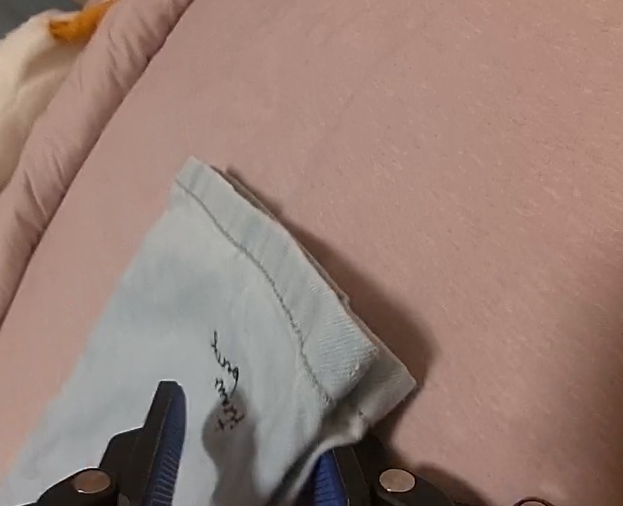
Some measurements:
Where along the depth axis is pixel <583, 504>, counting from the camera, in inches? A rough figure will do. 3
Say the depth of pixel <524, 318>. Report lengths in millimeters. 115
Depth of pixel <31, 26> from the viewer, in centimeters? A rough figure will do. 59
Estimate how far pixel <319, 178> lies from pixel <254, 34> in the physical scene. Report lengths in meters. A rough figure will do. 0.17
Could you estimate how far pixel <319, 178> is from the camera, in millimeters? 196
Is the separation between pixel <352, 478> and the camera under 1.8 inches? No.
